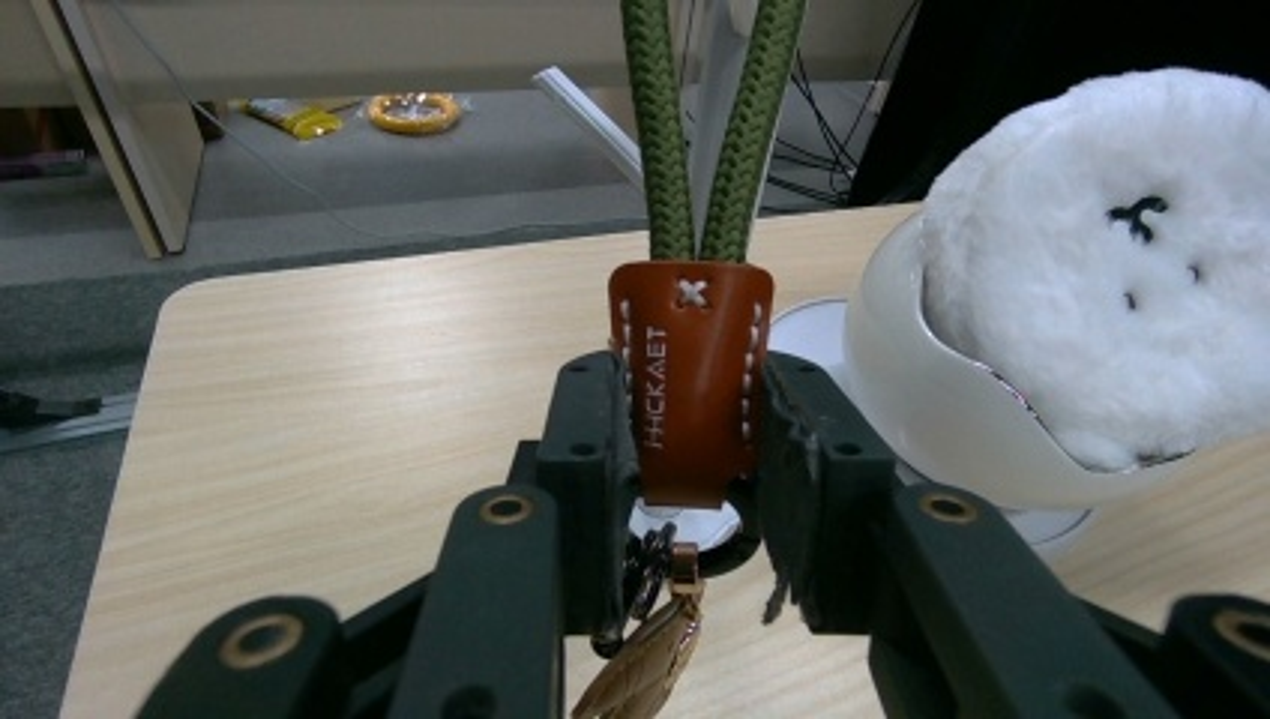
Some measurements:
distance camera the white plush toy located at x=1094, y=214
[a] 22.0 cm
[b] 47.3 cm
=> [a] 22.0 cm
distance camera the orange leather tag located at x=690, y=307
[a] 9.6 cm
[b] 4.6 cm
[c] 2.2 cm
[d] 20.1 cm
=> [a] 9.6 cm
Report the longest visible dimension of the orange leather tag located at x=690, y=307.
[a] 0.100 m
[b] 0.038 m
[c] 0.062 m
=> [b] 0.038 m
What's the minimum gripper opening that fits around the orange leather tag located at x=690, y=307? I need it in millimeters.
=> 20 mm.
